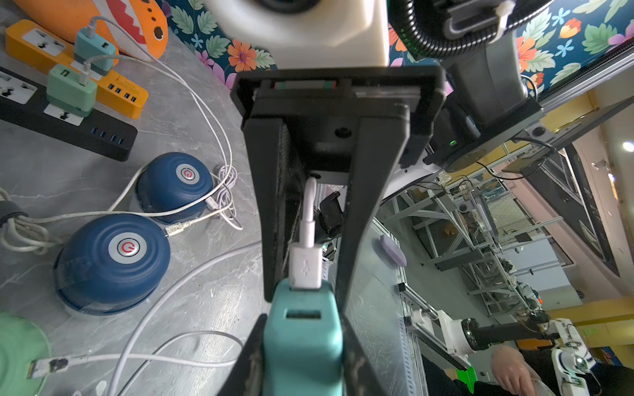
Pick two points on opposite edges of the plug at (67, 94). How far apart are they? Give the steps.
Real size: about 5.0 cm
Edges: (61, 108), (79, 73)
Apparent size = sqrt((79 - 61)^2 + (108 - 73)^2) = 39 px
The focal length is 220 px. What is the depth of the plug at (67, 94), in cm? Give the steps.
Distance from the camera = focal length * real size / apparent size = 220 * 5.0 / 39 = 28.2 cm
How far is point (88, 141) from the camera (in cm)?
31.4
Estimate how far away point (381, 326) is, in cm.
62.8
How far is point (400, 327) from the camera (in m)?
0.69
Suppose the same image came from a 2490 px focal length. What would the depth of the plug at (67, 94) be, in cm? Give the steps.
Distance from the camera = focal length * real size / apparent size = 2490 * 5.0 / 39 = 319.2 cm
